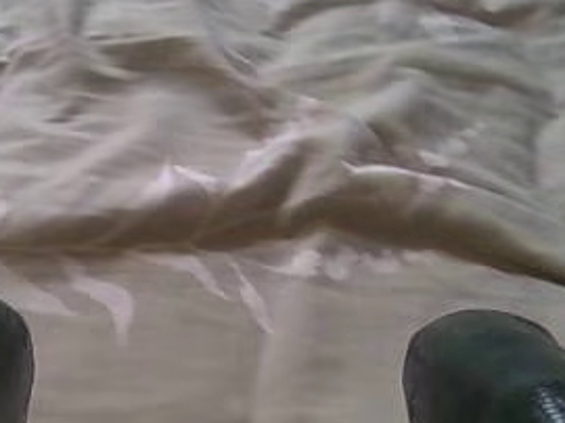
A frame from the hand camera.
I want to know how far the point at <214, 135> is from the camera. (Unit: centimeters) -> 40.0
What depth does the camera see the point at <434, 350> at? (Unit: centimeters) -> 10.0
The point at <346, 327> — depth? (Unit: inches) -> 13.4
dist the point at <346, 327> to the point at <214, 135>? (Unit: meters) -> 0.117
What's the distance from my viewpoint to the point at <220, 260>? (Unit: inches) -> 14.0
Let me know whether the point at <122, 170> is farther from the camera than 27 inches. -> No.
